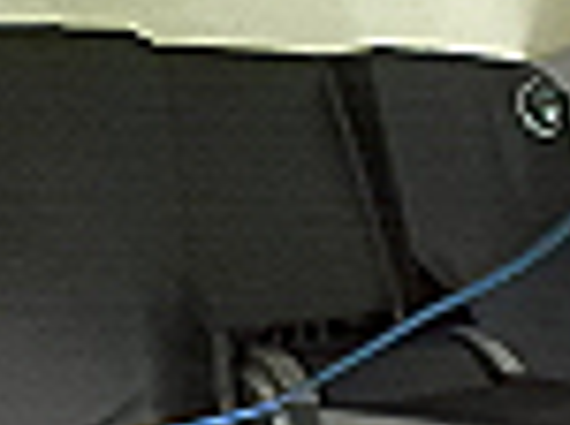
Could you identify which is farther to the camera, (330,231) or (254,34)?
(254,34)

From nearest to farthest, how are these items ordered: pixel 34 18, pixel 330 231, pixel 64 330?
pixel 64 330, pixel 330 231, pixel 34 18

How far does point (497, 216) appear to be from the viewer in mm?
622

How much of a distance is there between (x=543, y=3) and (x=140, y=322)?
0.97 metres

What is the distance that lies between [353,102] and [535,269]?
21.0cm

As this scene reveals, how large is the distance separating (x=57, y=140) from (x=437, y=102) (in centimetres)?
33.5

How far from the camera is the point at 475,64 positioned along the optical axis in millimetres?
654

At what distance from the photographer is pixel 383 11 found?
1.00 meters

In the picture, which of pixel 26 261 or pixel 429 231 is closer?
pixel 26 261

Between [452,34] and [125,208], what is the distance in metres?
0.75

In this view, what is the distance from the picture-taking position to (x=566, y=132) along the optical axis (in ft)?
2.27

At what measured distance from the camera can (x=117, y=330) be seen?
435mm

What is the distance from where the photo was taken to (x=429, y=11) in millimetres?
1047

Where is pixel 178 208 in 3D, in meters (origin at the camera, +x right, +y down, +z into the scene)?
(-0.074, -0.003, 0.473)

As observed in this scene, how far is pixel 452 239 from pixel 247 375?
0.24 m

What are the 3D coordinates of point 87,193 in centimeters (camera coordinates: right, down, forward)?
(-13.3, -1.3, 45.0)

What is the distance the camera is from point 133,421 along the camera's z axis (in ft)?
1.39

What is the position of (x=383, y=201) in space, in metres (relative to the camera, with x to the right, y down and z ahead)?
(0.079, -0.010, 0.586)

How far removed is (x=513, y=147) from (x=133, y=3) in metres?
0.46

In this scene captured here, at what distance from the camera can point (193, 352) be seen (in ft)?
1.46

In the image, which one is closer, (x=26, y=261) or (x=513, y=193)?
(x=26, y=261)

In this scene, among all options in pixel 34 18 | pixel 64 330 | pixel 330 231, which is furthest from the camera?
pixel 34 18

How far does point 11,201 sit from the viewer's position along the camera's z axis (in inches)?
16.88
